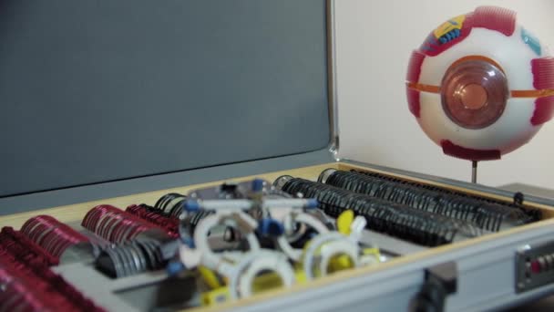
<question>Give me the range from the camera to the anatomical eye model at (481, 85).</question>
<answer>85.7 centimetres</answer>
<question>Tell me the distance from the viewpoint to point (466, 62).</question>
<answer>86.4 centimetres</answer>
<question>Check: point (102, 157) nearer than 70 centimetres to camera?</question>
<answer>No</answer>
